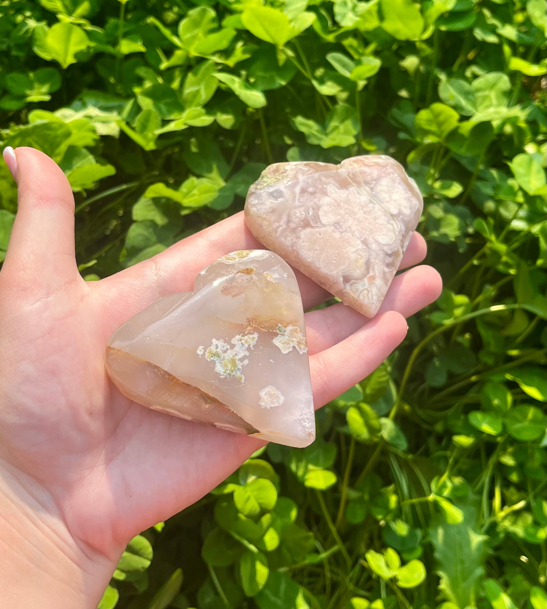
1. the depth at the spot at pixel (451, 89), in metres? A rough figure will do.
approximately 0.33 m
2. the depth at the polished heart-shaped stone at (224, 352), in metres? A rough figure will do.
approximately 0.27 m
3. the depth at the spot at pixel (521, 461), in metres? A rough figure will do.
approximately 0.33 m
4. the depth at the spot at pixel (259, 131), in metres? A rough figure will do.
approximately 0.34 m
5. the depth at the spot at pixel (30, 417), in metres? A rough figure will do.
approximately 0.26 m
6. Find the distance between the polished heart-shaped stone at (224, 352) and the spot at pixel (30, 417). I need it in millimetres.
approximately 64 mm
